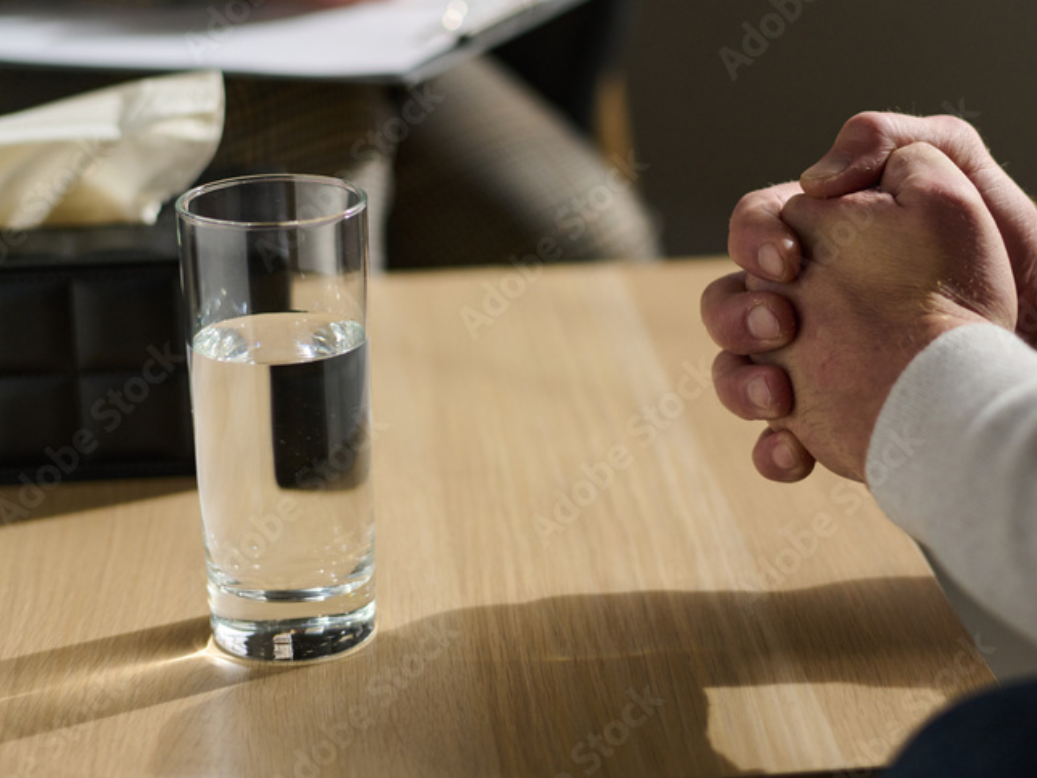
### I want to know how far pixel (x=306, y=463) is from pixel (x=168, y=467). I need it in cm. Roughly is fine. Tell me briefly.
12 centimetres

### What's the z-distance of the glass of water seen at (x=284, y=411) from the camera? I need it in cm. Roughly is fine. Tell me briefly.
Depth: 57 centimetres.

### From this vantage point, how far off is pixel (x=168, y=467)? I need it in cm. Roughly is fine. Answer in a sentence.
Pixel (x=168, y=467) sits about 67 centimetres away.

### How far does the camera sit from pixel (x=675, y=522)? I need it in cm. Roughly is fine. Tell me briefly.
Close to 66 centimetres.

